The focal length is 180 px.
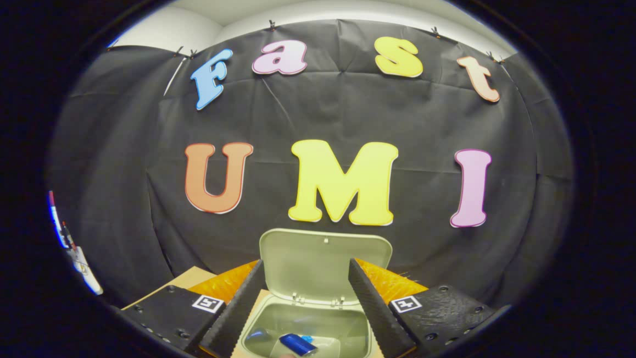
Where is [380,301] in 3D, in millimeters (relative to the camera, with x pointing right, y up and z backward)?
(36, -77, -70)

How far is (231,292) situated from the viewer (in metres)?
0.08

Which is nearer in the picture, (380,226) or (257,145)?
(380,226)

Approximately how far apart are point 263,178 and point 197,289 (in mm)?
535

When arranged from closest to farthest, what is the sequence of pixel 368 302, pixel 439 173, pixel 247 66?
pixel 368 302
pixel 439 173
pixel 247 66

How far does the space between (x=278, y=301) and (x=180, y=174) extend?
675 mm

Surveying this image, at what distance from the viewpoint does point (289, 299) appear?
0.26 m

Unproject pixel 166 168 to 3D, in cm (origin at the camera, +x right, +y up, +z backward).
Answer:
(-68.5, 6.2, -56.9)

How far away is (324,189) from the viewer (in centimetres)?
56.2

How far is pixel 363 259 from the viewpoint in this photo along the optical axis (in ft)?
0.70

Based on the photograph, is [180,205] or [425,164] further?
[180,205]

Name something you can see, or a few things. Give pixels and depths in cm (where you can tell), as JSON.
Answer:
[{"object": "blue pop can", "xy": [297, 344]}, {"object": "raised lid", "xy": [325, 266], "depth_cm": 22.5}, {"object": "bin", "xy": [263, 319]}]

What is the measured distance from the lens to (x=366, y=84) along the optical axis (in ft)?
1.68

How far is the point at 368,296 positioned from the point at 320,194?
1.576ft

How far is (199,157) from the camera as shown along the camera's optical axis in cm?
58.1

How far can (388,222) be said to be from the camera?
529 mm

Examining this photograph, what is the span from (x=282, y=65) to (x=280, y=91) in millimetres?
146

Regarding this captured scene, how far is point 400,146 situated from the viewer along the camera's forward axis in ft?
1.69
